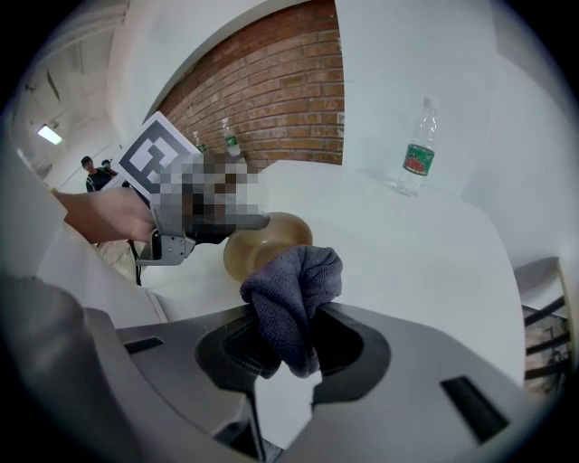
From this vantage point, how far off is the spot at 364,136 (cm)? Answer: 31.6 cm
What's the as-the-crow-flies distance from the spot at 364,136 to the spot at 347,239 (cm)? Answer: 32.5 cm
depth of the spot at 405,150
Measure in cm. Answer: 27.5 cm
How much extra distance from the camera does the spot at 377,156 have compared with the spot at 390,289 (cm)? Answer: 18.4 cm
